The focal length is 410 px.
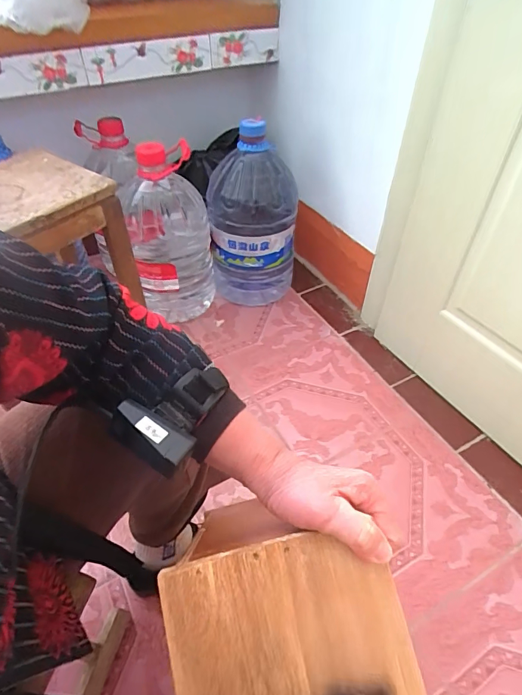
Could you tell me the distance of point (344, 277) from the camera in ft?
3.714

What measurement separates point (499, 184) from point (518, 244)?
0.451 ft

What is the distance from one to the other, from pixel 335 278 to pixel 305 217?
18.9cm

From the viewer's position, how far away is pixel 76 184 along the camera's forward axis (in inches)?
27.11

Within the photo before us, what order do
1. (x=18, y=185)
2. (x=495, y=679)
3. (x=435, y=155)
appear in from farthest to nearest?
(x=435, y=155), (x=18, y=185), (x=495, y=679)

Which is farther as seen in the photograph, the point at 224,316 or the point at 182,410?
the point at 224,316

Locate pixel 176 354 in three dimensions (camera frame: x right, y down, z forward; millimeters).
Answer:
(-72, 6, 351)

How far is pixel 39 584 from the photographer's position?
0.385 metres

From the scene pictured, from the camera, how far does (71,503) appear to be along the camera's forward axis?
424 millimetres

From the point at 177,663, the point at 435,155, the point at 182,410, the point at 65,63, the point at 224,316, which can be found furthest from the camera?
the point at 224,316

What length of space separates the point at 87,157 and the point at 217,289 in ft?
1.531

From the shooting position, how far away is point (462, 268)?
0.852 meters

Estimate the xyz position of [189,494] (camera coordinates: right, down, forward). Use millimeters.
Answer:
(-95, 196, 548)

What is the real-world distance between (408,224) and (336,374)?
37.5 cm

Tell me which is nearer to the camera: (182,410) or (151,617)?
(182,410)

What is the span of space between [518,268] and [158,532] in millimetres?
816

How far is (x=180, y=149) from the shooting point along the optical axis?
0.913 meters

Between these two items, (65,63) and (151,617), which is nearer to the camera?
(151,617)

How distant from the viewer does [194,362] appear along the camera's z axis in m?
0.355

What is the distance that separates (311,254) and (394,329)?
34.9 centimetres

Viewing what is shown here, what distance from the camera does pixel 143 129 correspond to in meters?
1.051

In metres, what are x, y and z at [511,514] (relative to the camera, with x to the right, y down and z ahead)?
(0.464, 0.309, 0.761)

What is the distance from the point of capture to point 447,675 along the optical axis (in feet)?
1.975
